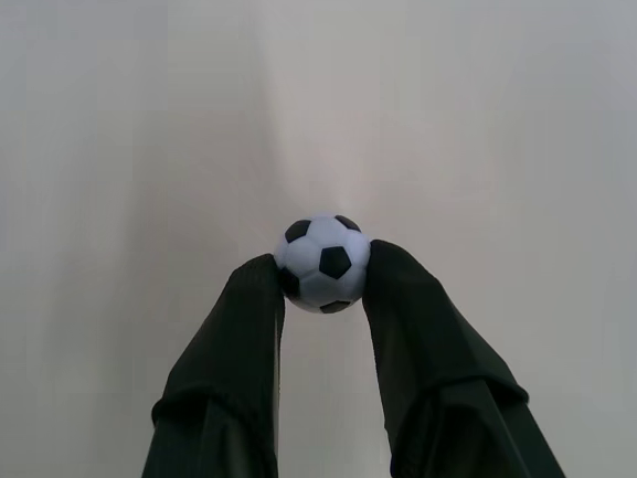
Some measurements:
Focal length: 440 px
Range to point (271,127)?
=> Around 17.2 cm
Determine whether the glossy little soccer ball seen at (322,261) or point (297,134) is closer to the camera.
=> The glossy little soccer ball seen at (322,261)
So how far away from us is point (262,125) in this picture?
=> Around 17.3 cm
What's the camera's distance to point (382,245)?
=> Around 9.4 cm
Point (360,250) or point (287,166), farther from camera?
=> Point (287,166)
